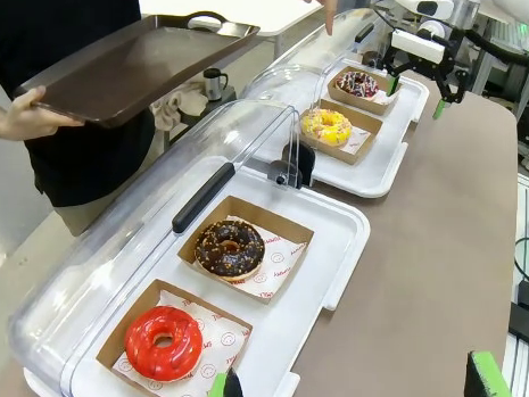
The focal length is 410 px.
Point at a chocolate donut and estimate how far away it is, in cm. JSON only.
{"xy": [230, 247], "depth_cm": 53.6}
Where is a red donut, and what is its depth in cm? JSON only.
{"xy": [170, 363], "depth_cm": 42.1}
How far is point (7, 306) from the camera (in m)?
1.377
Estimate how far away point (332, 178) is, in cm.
65.8
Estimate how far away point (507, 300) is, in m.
0.587
